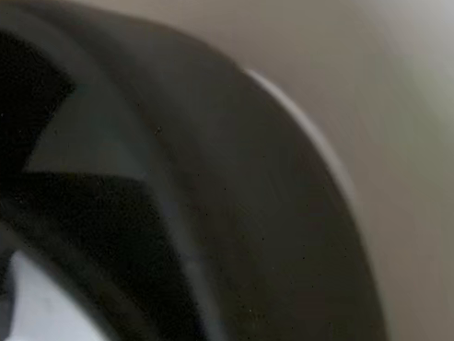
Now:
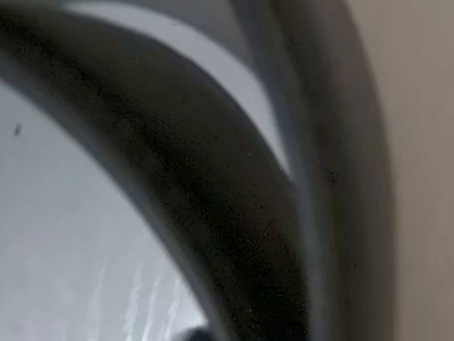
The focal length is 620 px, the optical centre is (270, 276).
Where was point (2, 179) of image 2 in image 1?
hidden
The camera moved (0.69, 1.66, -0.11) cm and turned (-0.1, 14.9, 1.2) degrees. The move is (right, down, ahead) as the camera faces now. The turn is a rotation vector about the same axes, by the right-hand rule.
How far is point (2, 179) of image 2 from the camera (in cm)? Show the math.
Match in image 1: hidden, so can't triangulate
Depth ≈ 10.8 cm
